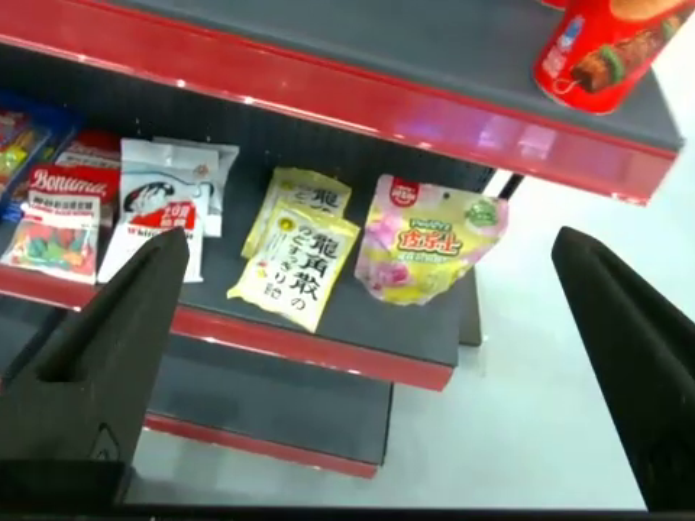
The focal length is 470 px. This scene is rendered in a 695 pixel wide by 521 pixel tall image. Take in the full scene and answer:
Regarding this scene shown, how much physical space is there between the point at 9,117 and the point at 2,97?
50mm

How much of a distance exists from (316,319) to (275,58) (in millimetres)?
405

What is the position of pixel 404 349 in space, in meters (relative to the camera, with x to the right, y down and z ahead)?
(0.080, 0.125, 0.665)

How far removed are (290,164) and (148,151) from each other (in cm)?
22.4

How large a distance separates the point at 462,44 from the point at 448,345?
44.2 cm

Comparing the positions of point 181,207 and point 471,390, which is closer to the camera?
point 181,207

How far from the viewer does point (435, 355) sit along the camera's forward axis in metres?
0.670

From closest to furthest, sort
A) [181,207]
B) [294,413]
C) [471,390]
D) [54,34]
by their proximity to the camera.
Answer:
1. [54,34]
2. [181,207]
3. [294,413]
4. [471,390]

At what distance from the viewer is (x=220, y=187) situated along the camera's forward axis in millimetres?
745

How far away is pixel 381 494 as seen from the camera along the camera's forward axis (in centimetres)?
103.8

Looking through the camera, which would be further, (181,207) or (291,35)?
(181,207)

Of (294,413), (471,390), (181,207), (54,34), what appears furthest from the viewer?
(471,390)

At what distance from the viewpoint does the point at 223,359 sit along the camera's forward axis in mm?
1015

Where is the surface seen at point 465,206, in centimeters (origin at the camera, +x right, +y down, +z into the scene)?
(14.2, -6.4, 57.6)

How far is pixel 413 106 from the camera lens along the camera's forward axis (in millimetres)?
318

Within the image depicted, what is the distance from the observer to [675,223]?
5.844 feet

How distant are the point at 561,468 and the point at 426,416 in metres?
0.351

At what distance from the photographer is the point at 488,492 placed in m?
1.099

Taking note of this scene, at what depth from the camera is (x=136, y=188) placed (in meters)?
0.670

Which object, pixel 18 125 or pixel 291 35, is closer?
pixel 291 35

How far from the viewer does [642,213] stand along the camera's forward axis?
69.40 inches

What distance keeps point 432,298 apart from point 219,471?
0.602m

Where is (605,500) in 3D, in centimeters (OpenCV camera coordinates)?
(61.8, 57.3, 115.4)
